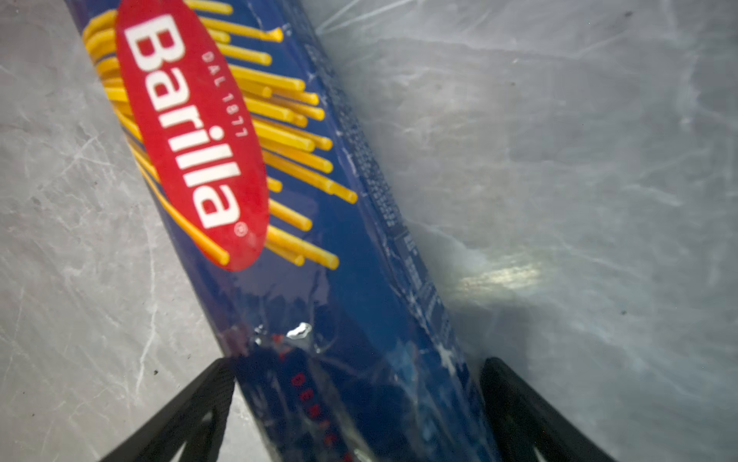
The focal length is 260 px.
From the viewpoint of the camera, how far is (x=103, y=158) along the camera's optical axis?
135mm

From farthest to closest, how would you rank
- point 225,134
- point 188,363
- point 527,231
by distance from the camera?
point 188,363 > point 527,231 > point 225,134

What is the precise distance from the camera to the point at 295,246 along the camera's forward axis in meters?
0.070

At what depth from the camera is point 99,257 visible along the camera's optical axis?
14.0 centimetres

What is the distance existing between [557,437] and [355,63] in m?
0.126

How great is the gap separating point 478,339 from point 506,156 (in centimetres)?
6.4

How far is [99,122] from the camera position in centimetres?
13.4

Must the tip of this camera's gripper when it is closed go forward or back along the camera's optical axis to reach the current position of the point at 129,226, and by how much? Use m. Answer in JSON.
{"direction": "forward", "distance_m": 0.039}

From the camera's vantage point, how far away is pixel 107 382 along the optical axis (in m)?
0.144

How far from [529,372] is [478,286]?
3.4cm

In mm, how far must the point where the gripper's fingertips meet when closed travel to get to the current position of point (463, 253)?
56

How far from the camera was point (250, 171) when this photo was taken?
7.1cm

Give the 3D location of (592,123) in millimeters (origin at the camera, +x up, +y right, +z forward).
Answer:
(32, 78, 86)

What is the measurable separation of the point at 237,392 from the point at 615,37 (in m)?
0.199

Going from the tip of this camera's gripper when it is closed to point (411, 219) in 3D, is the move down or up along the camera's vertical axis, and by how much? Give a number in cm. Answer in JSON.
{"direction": "up", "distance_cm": 5.3}

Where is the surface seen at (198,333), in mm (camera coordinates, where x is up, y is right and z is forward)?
(-49, -80, 128)

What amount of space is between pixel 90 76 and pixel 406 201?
0.174 metres

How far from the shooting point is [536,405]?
0.072 metres

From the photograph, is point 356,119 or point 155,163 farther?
point 356,119

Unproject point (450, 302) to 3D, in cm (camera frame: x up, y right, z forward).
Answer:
(-2.7, 3.4, 10.0)

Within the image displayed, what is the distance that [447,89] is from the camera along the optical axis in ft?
0.315

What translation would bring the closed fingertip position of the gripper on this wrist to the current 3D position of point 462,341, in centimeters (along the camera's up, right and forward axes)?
(0.9, 3.8, 0.4)

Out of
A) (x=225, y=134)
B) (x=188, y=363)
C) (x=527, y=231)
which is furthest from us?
(x=188, y=363)

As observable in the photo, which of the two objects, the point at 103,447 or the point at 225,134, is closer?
the point at 225,134

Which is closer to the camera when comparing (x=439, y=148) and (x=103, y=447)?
(x=439, y=148)

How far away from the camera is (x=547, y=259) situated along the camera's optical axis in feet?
0.301
